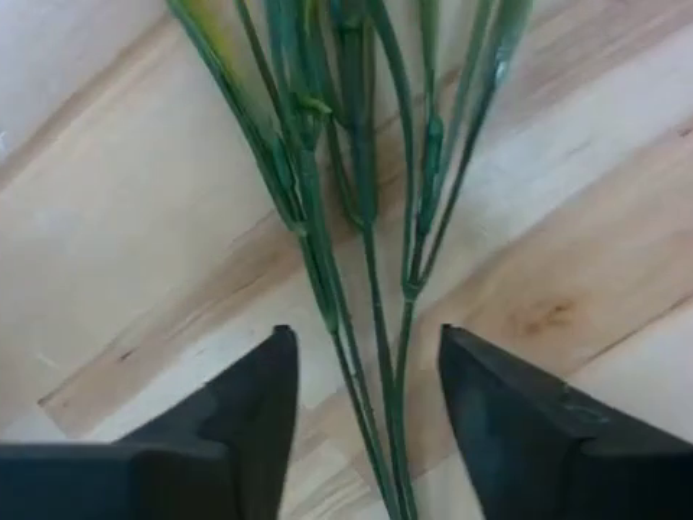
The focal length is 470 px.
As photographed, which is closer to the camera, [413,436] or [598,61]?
[598,61]

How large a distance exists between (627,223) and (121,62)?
13.6 cm

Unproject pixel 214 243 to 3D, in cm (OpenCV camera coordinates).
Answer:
(-3.6, -0.5, 12.7)

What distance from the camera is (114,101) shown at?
4.74 inches

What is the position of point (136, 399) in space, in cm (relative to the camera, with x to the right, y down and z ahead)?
(-6.4, 4.2, 13.9)

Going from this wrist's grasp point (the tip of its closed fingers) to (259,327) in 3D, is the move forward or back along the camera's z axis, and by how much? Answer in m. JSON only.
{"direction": "forward", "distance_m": 0.022}

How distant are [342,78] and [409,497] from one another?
119mm

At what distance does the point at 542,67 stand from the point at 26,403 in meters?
0.17

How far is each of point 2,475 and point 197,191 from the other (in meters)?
0.10

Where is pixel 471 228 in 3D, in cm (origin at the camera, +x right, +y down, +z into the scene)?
(3.2, -0.8, 12.3)

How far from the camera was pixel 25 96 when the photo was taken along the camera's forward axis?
0.398ft

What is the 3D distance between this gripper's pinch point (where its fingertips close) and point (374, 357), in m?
0.02

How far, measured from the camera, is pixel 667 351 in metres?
0.13

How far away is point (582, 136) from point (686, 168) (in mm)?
27

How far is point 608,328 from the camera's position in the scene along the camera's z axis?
12.6 centimetres

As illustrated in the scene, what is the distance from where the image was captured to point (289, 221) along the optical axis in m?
0.12

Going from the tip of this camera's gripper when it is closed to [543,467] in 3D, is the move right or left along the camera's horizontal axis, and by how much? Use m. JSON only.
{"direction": "right", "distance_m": 0.022}

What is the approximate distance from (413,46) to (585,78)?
42 mm

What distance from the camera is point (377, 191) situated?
0.12 metres

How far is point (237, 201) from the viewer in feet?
0.41

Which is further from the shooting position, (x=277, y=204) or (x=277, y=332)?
(x=277, y=204)

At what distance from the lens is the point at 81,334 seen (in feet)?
0.44

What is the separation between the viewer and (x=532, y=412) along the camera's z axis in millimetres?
68

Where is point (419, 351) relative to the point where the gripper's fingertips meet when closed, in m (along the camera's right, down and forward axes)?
(0.014, 0.005, 0.021)
